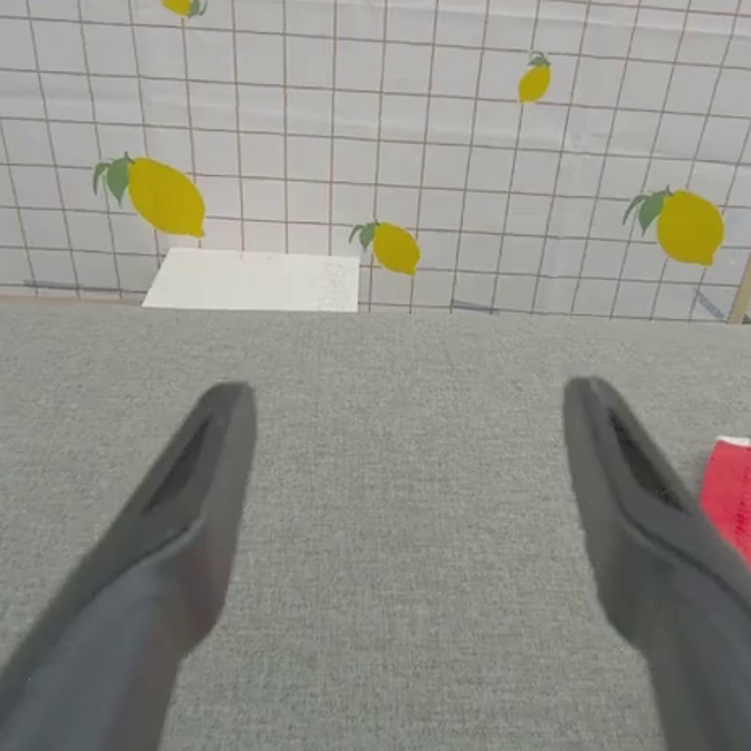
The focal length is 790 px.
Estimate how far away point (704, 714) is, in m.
0.07
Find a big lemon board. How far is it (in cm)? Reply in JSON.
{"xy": [41, 36], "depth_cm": 76.0}
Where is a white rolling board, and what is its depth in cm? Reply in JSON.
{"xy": [214, 279], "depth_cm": 84.8}
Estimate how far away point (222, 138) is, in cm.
82.1
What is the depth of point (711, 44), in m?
0.78
